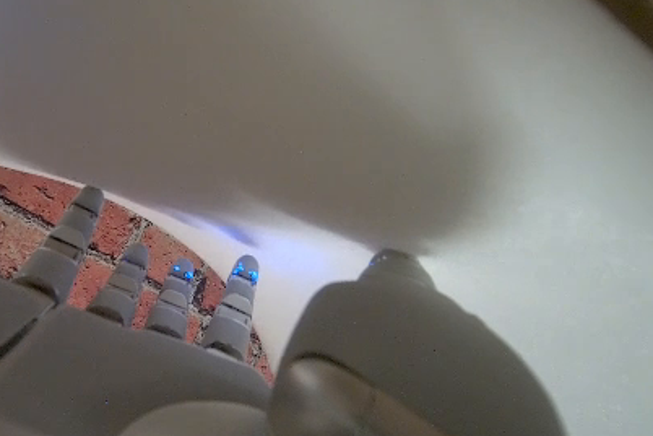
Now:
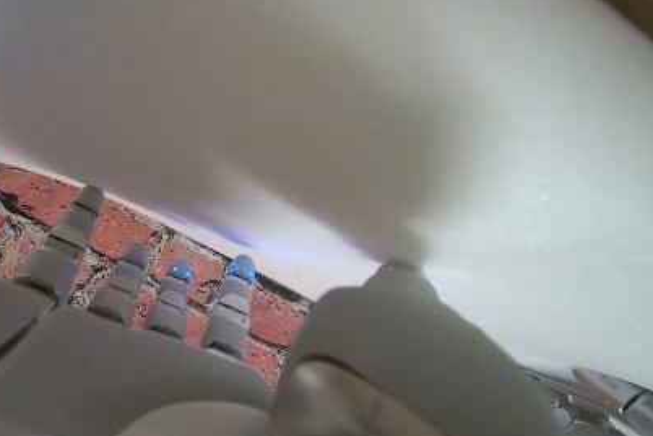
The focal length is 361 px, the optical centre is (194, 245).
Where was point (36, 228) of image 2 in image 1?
[8, 209]
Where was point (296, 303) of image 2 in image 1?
hidden
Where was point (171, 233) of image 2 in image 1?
[151, 220]
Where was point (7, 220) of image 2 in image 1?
out of view
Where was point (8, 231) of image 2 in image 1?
out of view
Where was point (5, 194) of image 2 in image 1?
out of view
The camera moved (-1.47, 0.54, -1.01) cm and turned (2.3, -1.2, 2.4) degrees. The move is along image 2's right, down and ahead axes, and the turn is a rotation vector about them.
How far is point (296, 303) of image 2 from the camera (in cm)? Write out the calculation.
In image 1: hidden, so can't triangulate
Depth by eye ≈ 52.1 cm
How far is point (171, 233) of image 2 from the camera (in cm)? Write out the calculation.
In image 1: (151, 220)
Lens distortion: small
With the camera's turn undone = (151, 220) rotated by (-2.3, 1.2, -2.4) degrees = (158, 236)
Parallax in x = 158 − 171 = -13 px
Pixels from centre = 158 − 194 = -36 px
Depth = (focal length × move right − pixels from centre × move ahead) / parallax = (361 × (-1.47) − (-36) × (-1.01)) / (-13) = (-530.67 − 36.36) / (-13) = -567.03 / (-13) = 43.6 cm
